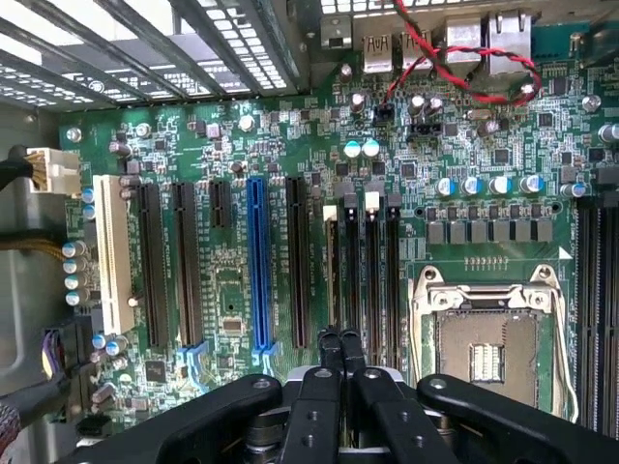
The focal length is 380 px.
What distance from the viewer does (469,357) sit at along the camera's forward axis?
0.20m

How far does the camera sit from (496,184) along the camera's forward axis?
0.18 meters

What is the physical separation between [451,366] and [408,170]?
0.10m

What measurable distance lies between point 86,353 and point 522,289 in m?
0.24

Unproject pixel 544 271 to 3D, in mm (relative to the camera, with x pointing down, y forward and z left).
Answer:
(18, 190, -119)

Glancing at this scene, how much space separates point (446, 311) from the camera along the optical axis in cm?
19.5

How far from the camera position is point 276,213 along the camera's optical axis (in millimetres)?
204

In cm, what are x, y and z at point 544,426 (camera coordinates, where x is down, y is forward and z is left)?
(4.1, 8.2, -5.1)

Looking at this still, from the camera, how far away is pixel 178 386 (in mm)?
218

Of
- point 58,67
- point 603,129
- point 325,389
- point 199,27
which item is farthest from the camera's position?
point 603,129

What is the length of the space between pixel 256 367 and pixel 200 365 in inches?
1.29

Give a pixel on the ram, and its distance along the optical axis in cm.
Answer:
[331, 281], 19.2 cm

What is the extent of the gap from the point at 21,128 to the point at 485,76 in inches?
9.13

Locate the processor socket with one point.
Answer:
(483, 348)

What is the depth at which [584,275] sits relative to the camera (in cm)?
18.3

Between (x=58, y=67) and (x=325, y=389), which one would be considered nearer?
(x=325, y=389)

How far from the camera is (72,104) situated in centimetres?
20.2

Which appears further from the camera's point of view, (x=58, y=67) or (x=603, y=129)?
(x=603, y=129)

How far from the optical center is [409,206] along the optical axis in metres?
0.20
